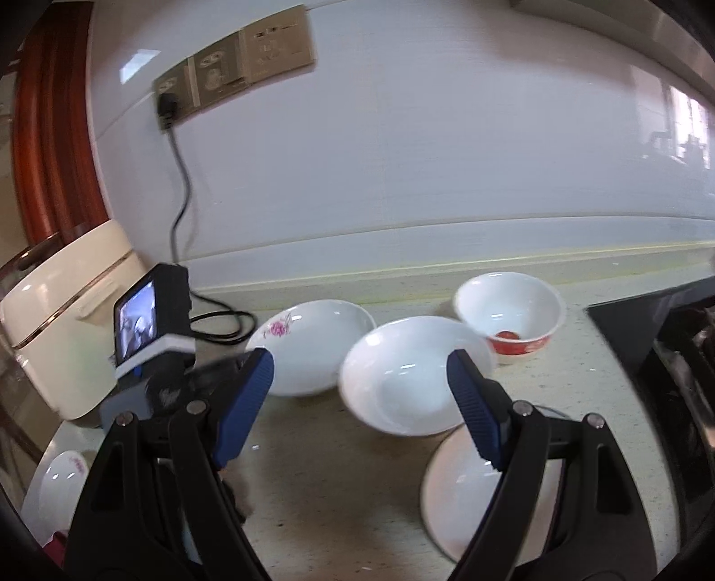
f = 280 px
What's the distance from my viewpoint to the point at (x=328, y=331)? Answer in metres. No need to be exact.
0.33m
dist the point at (x=328, y=331) to the point at (x=325, y=358)? Answer in metres. No need to be exact.
0.04m
Say whether the point at (x=325, y=358) is located less than 0.51m from the camera that shot this. Reply YES or NO.
YES
In three-dimensional space, how far apart are the point at (x=379, y=336) and the point at (x=519, y=346)? Answer in metres. No need to be exact.
0.12m
distance the point at (x=395, y=361) and the point at (x=276, y=429)
Answer in metres. No need to be exact.
0.12m
Quick one: depth of the point at (x=379, y=336)? Answer in metres. No need to be exact.
0.23m
Estimate the distance from the camera to the point at (x=395, y=361). Answer in metres. No need to be exact.
0.23m
